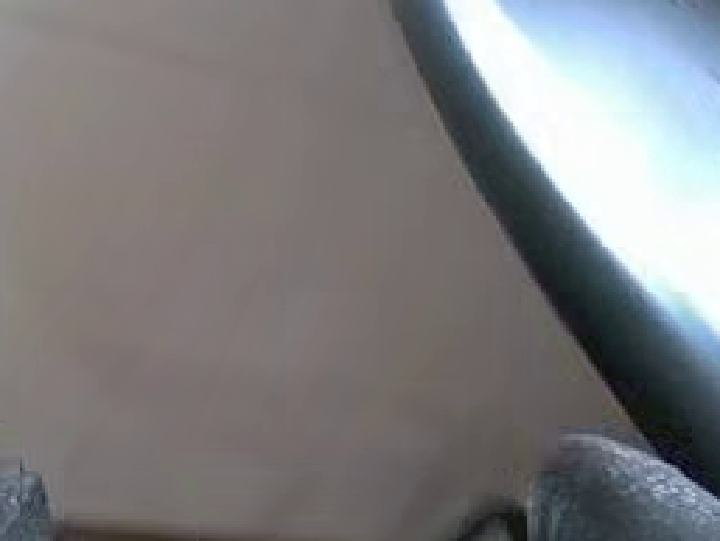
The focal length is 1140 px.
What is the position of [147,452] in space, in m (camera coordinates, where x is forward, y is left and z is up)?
(0.860, 0.165, -0.141)

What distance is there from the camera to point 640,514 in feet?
0.280

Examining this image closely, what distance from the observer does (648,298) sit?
0.233 meters

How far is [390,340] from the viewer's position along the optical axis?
83.4 centimetres

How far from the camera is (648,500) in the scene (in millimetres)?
87

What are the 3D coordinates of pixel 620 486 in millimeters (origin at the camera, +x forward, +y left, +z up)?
(91, -20, -17)

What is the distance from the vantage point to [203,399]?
834 mm

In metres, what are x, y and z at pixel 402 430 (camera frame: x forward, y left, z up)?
(0.913, -0.032, -0.128)

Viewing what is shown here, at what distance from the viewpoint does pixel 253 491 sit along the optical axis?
928 millimetres

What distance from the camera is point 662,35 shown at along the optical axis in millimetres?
311

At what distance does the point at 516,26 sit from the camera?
0.965 ft

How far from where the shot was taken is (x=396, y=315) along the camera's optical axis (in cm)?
81.7
